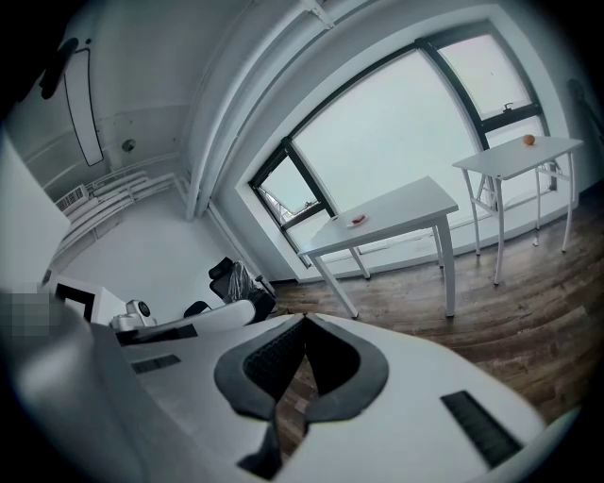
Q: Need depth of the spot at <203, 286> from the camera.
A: 206.9 cm
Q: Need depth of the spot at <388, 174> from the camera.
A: 114.1 cm
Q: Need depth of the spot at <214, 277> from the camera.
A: 155.0 cm
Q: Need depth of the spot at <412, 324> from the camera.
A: 71.7 cm
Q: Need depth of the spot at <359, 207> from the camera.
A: 106.4 cm
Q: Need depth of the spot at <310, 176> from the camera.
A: 147.9 cm
